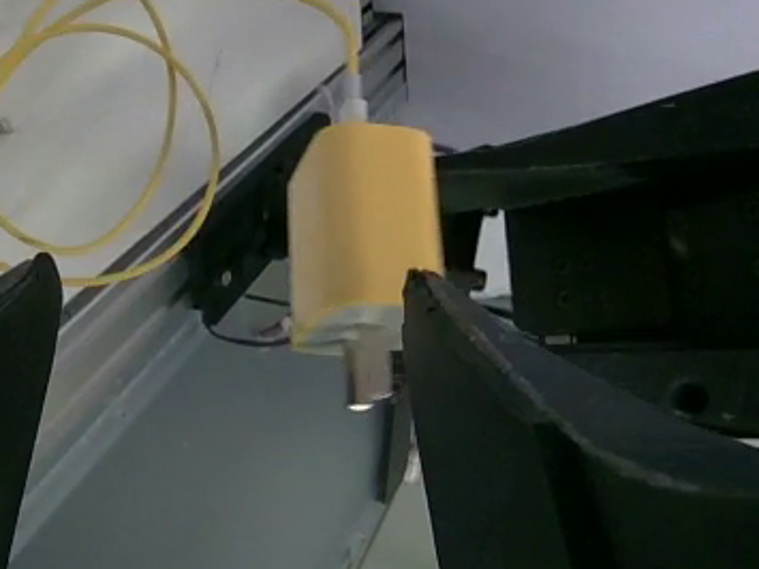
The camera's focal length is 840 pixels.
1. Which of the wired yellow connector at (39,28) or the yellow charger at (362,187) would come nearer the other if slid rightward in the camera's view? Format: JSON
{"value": "the wired yellow connector"}
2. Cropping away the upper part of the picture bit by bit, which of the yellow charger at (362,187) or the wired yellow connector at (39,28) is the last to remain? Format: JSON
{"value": "the yellow charger"}
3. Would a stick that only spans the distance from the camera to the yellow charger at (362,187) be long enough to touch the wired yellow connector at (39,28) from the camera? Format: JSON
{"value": "no"}
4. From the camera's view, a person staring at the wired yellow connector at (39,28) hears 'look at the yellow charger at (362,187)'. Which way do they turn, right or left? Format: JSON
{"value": "right"}
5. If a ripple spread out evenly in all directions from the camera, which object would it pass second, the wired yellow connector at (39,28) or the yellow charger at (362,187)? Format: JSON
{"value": "the wired yellow connector"}
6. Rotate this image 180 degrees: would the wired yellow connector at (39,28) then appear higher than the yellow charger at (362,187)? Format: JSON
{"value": "no"}
